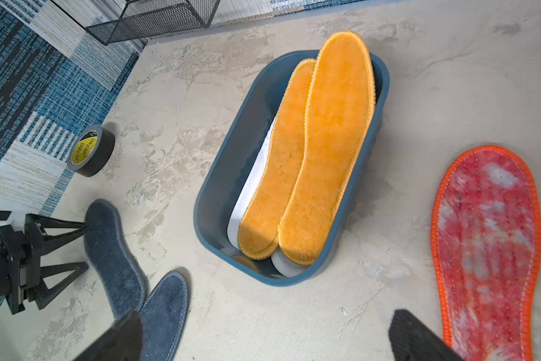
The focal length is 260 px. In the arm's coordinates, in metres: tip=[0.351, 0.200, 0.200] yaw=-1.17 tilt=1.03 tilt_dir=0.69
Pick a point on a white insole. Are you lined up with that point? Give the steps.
White insole: at (249, 192)
Where the gripper would land, going straight down: (351, 334)
Offset right in the image ≈ -0.102 m
Offset up in the image ≈ 0.148 m
Image right, in the arm's axes = (cos(yaw), sin(yaw)) = (cos(-1.17), sin(-1.17)) = (0.390, -0.921)
Image up, in the arm's axes = (-sin(yaw), cos(yaw)) = (0.921, 0.390)
Move = offset right · image right + offset up · image up = -0.102 · (0.390, -0.921) + 0.148 · (0.921, 0.390) = (0.097, 0.152) m
New position = tip + move = (0.351, 0.200) + (0.097, 0.152) = (0.448, 0.352) m
Length of the move = √(0.097² + 0.152²) = 0.180 m
Lined up (within 0.02 m)? 0.180 ≥ 0.02, so no
